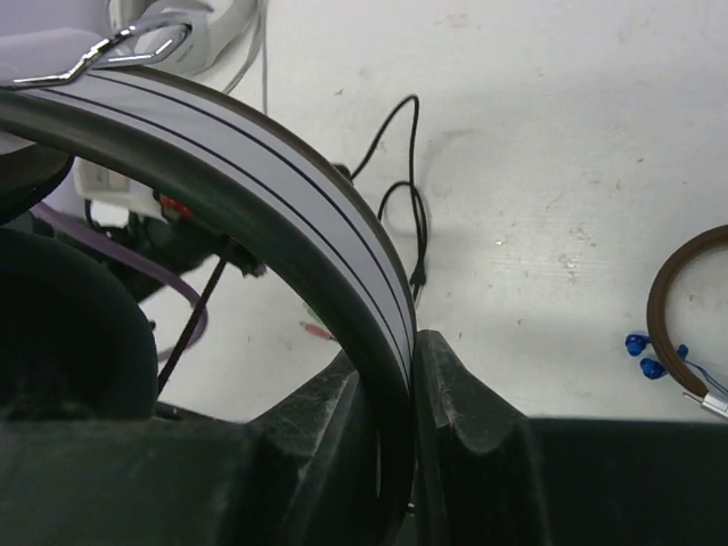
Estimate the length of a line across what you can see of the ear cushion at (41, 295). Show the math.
Physical size ≈ 5.2 cm
Edges: (41, 237), (42, 401)
Size in pixels = √((42 − 41)² + (401 − 237)²) = 164 px
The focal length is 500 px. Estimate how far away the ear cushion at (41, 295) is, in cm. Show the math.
Distance from the camera = focal length × physical size ÷ size in pixels = 500 × 5.2 ÷ 164 = 15.9 cm
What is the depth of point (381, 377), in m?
0.098
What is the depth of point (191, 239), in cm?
34.4
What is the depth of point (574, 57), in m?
0.484
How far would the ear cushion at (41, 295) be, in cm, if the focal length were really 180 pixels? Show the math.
Distance from the camera = focal length × physical size ÷ size in pixels = 180 × 5.2 ÷ 164 = 5.7 cm
